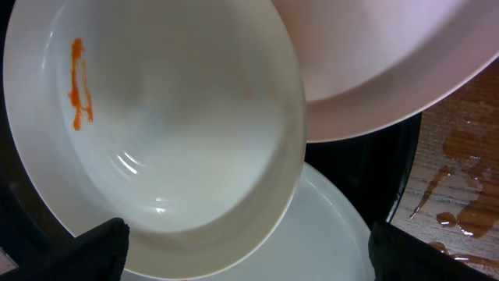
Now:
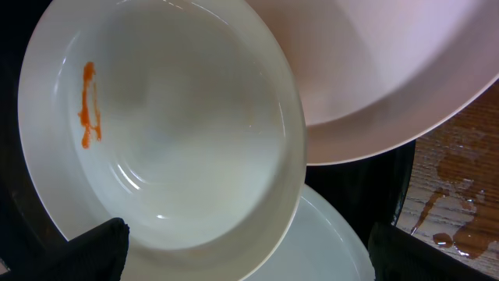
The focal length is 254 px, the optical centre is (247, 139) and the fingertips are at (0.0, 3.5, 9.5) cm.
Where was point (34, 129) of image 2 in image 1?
[23, 110]
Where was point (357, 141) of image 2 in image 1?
[360, 116]
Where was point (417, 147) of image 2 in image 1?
[422, 124]
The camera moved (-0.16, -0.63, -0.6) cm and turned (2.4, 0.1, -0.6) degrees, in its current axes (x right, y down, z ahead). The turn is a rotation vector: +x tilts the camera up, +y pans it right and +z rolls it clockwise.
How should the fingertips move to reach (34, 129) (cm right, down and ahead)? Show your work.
Match in image 1: (23, 110)
Lens distortion: small
Corrected for the turn = (23, 110) rotated by (-2.4, -0.1, 0.6) degrees = (23, 118)
Disparity in x = 23 - 34 = -11 px
Pixels from centre = 23 - 247 = -224 px
Depth = (focal length * move right - pixels from centre * move ahead) / disparity = (254 * (-0.16) - (-224) * (-0.6)) / (-11) = (-40.64 - 134.4) / (-11) = -175.04 / (-11) = 15.9 cm
Right of the camera: about -13.5 cm
Down from the camera: about -0.7 cm
Offset = (right, down, depth) - fingertips = (-13.5, -0.7, 15.9) - (0.0, 3.5, 9.5) = (-13.5, -4.2, 6.4) cm
Between the fingers? no
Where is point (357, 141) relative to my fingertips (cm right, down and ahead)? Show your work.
Match in image 1: (360, 116)
Lens distortion: small
Corrected for the turn = (360, 116) rotated by (-2.4, -0.1, 0.6) degrees = (359, 128)
Disparity in y = 128 - 141 = -13 px
Pixels from centre = 128 - 139 = -11 px
Depth = (focal length * move down - pixels from centre * move ahead) / disparity = (254 * (-0.63) - (-11) * (-0.6)) / (-13) = (-160.02 - 6.6) / (-13) = -166.62 / (-13) = 12.8 cm
Right of the camera = (x - centre x) * depth / focal length = (357 - 247) * 12.8 / 254 = 5.5 cm
Down from the camera = (y - centre y) * depth / focal length = (141 - 139) * 12.8 / 254 = 0.1 cm
Offset = (right, down, depth) - fingertips = (5.5, 0.1, 12.8) - (0.0, 3.5, 9.5) = (5.5, -3.4, 3.3) cm
Between the fingers? no
